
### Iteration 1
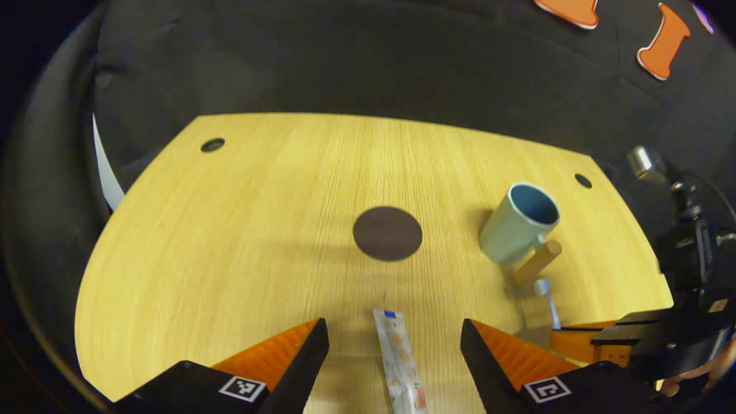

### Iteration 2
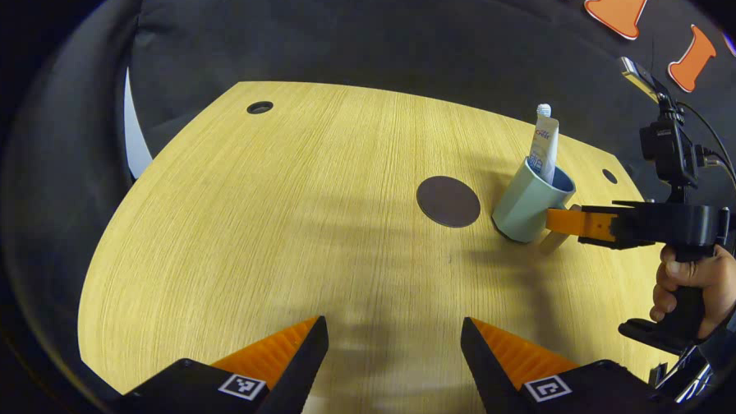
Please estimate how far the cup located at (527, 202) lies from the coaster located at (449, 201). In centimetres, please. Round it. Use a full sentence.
The distance separating the cup located at (527, 202) and the coaster located at (449, 201) is roughly 10 centimetres.
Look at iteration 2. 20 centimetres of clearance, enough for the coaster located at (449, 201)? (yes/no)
yes
